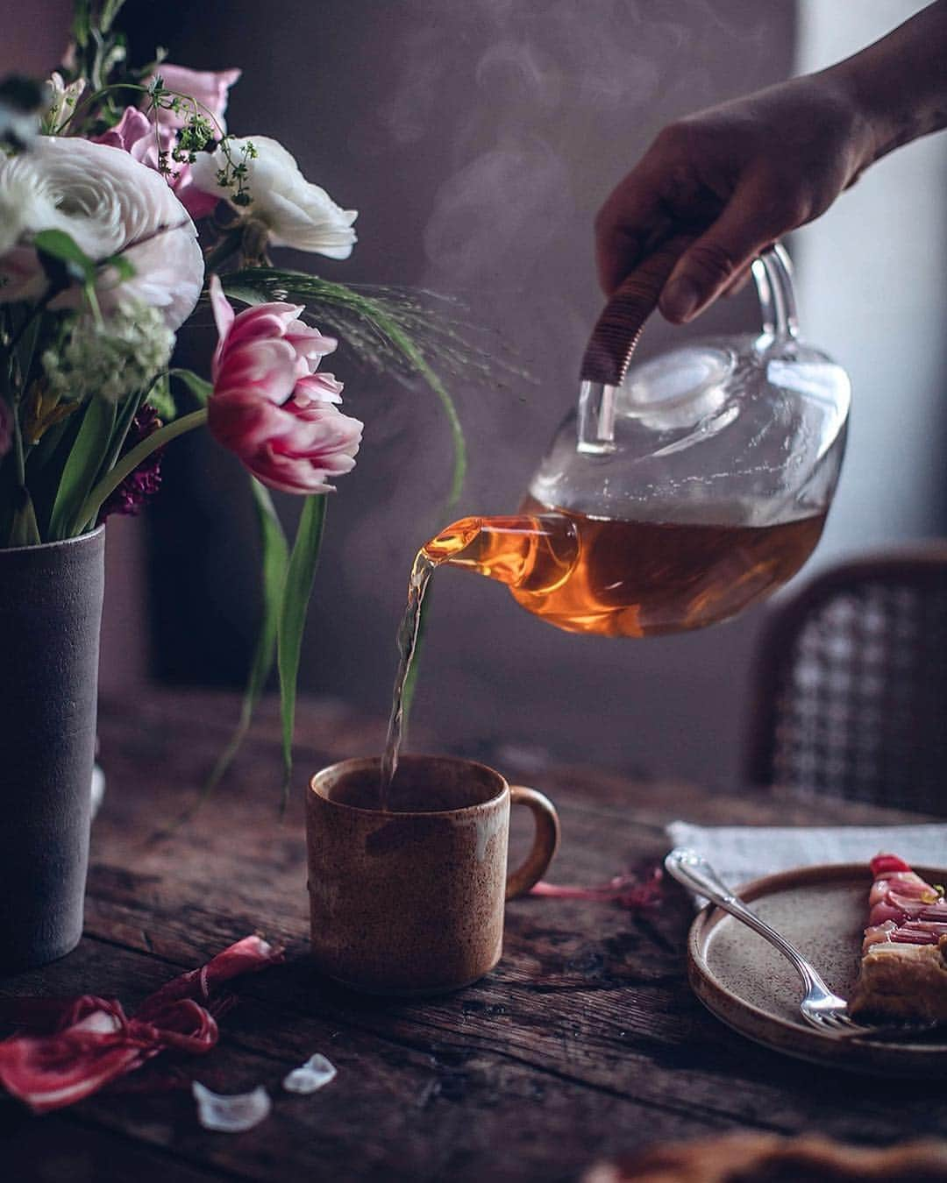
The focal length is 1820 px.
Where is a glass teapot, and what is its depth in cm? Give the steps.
Location: (673, 475)
Edge pixels: (524, 605), (819, 350)
Span in the image = sqrt((819 - 524)^2 + (605 - 350)^2) = 390 px
Real span: about 16.8 cm
Depth = focal length * real span / span in the image = 1820 * 16.8 / 390 = 78.4 cm
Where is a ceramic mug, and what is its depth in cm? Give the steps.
Location: (415, 872)
Edge pixels: (331, 976), (494, 773)
Span in the image = sqrt((494 - 331)^2 + (976 - 773)^2) = 260 px
Real span: about 10.2 cm
Depth = focal length * real span / span in the image = 1820 * 10.2 / 260 = 71.4 cm
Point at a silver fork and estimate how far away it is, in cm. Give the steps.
Location: (808, 974)
Edge pixels: (676, 848), (856, 1033)
Span in the image = sqrt((856 - 676)^2 + (1033 - 848)^2) = 258 px
Real span: about 10.3 cm
Depth = focal length * real span / span in the image = 1820 * 10.3 / 258 = 72.7 cm
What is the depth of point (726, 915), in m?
0.763
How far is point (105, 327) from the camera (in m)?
0.632
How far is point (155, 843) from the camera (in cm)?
88.3
